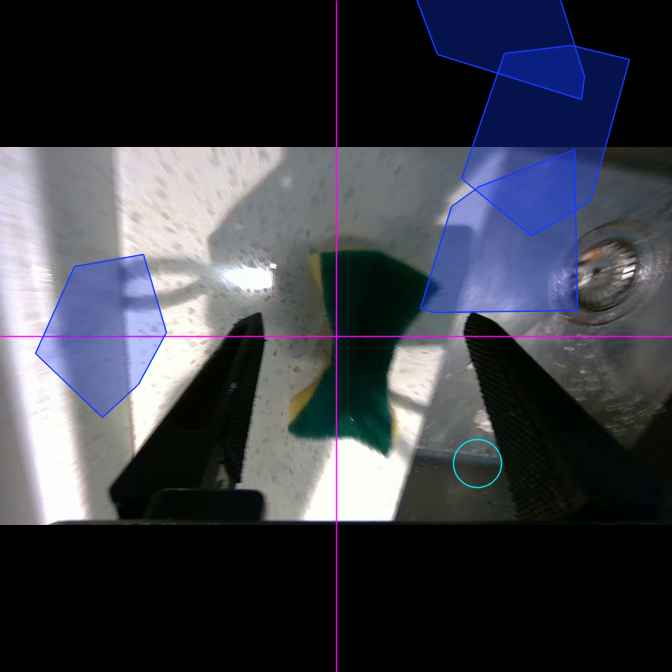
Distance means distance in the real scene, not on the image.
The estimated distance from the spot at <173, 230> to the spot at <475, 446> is 17.8 inches.
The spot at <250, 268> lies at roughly 6.1 inches from the camera.
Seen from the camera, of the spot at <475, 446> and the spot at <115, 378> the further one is the spot at <475, 446>.
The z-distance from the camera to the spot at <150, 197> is 5.6 inches.
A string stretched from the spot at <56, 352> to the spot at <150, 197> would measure 2.9 inches.
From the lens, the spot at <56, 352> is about 5.1 inches away.
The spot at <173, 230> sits 5.8 inches from the camera.
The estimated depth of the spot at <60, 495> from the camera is 5.8 inches.
